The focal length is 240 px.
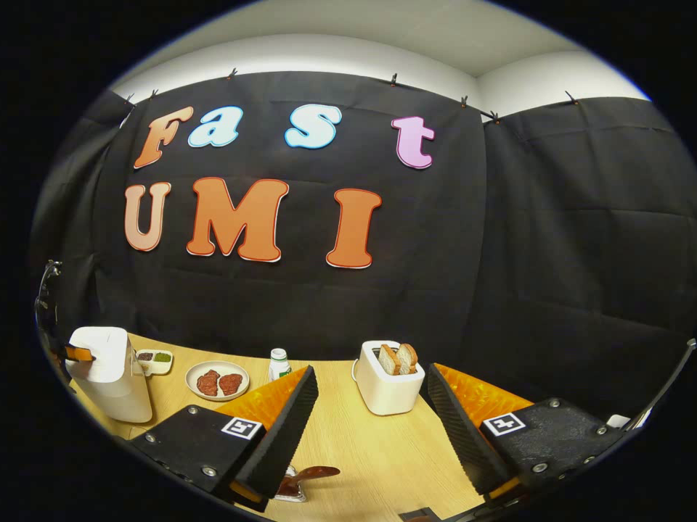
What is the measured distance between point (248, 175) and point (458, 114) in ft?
3.14

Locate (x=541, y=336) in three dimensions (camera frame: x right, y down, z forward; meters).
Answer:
(0.614, 0.277, 0.521)

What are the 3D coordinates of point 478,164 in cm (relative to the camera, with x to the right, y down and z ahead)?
(56.4, -49.2, 83.4)

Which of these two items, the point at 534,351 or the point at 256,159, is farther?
the point at 256,159

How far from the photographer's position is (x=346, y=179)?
2.523ft

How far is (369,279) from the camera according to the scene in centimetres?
82.5

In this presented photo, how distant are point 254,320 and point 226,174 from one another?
61.2 centimetres

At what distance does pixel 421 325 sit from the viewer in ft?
2.88

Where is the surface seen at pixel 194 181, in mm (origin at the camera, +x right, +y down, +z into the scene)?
(-586, -337, 686)

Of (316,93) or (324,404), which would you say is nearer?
(324,404)

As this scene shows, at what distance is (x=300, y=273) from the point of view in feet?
2.59

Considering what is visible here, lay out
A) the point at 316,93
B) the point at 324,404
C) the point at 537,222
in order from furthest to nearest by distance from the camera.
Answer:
the point at 316,93 > the point at 537,222 > the point at 324,404

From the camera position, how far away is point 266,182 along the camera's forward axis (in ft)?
2.39

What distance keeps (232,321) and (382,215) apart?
0.71 meters

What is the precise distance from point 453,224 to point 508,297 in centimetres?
38.9

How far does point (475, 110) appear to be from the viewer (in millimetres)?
804

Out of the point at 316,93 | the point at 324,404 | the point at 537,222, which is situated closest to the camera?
the point at 324,404

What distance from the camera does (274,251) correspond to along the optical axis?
0.77 meters

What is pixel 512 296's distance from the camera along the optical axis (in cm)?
67.7

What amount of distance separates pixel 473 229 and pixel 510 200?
215 mm

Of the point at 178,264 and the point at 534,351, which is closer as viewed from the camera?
the point at 534,351

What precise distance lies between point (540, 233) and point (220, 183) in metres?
1.14

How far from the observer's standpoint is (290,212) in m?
0.76
